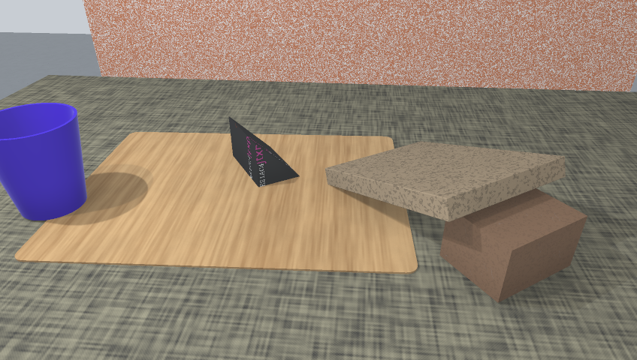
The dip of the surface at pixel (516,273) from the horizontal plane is 90 deg.
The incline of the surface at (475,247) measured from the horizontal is 90 deg.
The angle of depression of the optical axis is 31 deg.
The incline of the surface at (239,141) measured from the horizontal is 90 deg.
